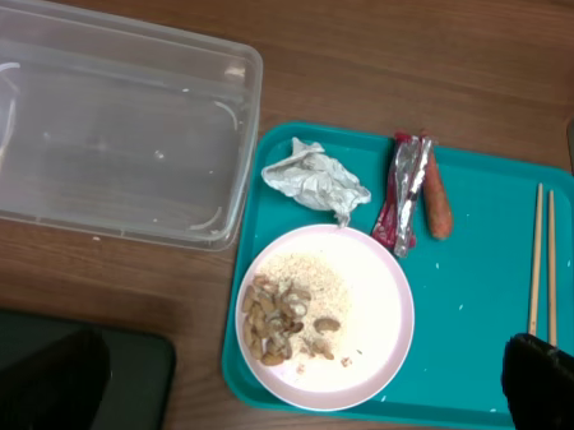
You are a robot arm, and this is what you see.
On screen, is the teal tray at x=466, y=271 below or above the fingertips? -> Above
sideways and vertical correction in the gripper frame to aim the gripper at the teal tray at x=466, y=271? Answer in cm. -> 18.3 cm to the right and 20.8 cm down
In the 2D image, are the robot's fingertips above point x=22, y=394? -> Yes
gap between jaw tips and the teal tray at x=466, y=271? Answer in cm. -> About 42.6 cm
